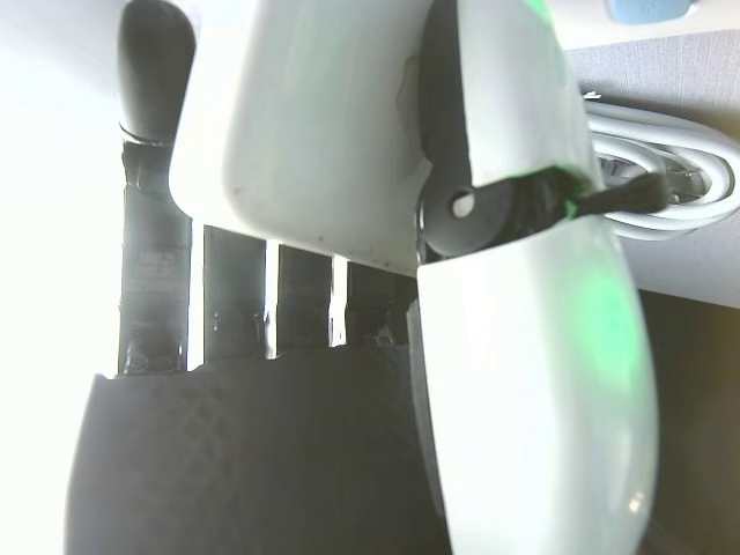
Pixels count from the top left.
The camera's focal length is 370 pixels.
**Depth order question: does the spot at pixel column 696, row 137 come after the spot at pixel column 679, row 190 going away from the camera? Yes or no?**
no

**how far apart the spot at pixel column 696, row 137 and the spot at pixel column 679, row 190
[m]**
0.03

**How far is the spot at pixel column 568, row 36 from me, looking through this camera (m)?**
0.10

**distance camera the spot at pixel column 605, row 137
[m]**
0.16

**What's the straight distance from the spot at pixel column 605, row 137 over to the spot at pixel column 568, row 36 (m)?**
0.07

